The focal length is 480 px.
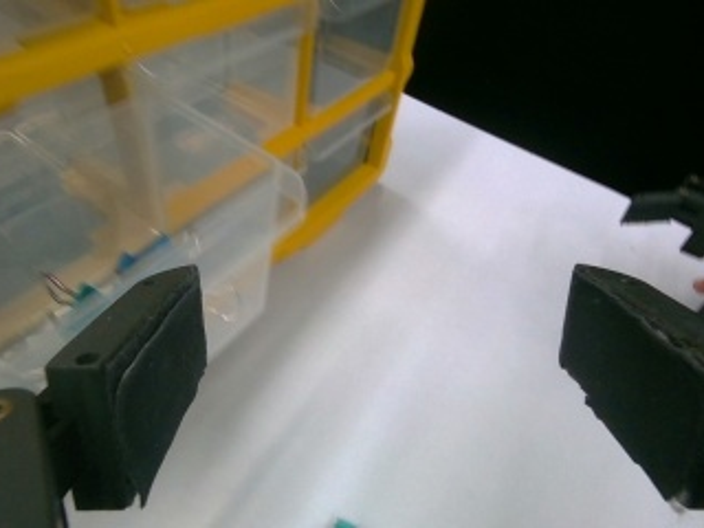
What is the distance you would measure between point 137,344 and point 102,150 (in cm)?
14.1

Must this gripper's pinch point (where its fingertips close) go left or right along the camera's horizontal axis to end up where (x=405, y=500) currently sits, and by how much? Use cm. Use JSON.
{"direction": "right", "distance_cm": 2.6}

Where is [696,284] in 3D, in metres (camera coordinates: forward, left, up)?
(0.391, -0.278, -0.017)

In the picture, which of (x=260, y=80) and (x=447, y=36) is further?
(x=447, y=36)

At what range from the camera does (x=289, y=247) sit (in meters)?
0.380

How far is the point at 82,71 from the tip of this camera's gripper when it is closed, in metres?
0.131

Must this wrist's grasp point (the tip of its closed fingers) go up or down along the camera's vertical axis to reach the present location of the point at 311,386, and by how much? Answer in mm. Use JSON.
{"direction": "down", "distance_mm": 76}

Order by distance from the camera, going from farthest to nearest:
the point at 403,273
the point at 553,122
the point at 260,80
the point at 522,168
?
the point at 553,122, the point at 522,168, the point at 403,273, the point at 260,80

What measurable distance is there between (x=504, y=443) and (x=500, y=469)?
1.9 cm

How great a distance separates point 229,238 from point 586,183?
507 millimetres

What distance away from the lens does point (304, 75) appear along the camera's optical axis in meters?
0.283

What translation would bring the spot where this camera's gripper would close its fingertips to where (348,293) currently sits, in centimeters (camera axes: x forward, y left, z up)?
(26.9, 0.9, -1.6)

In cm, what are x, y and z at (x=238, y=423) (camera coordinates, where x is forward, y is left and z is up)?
(29.8, 7.1, -10.1)

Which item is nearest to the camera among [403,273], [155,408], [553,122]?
[155,408]

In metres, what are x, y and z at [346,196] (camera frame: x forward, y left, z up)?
(0.424, 0.005, 0.059)

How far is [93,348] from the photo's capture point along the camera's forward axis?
66mm

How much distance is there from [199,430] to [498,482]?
0.191m

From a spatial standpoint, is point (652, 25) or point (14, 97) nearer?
point (14, 97)

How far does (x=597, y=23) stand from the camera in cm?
80.3

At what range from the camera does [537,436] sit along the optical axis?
0.332 metres

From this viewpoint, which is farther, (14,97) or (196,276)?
(14,97)

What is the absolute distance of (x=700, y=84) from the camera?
0.785 metres

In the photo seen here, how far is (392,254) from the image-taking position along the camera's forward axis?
16.57 inches

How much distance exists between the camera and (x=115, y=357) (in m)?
0.065

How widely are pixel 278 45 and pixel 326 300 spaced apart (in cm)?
19.1

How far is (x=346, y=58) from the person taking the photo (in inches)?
12.44

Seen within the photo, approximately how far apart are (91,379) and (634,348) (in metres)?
0.081
